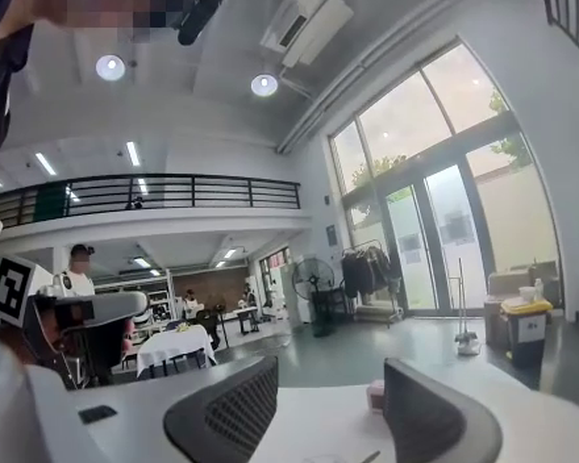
Estimate how far from the lens the spot at pixel column 378, row 151 is.
a: 1.59 meters
b: 3.51 meters
b
Does the spot at pixel column 282, row 90 lie beyond 2 meters of the camera?
a: Yes
b: No
a
I'm trying to tell which is farther from the camera, the pink box at column 375, row 396 or the spot at pixel column 194, row 187.
a: the spot at pixel column 194, row 187
b: the pink box at column 375, row 396
a
Quick check: how far is the pink box at column 375, row 396 from the spot at pixel column 282, row 90?
a: 5.88 meters
b: 3.40 meters
a
What depth does the camera see the spot at pixel column 352, row 125 at?
a: 4.11 meters
b: 6.34 meters
a
